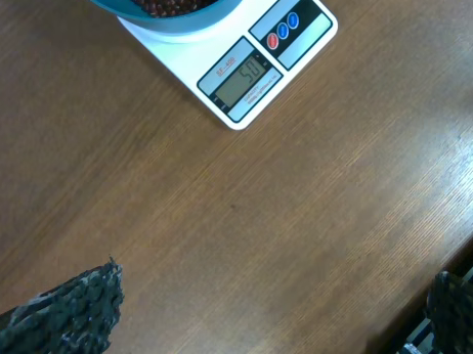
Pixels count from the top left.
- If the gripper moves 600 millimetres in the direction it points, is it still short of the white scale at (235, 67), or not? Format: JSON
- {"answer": false}
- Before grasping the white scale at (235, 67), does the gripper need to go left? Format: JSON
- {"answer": true}
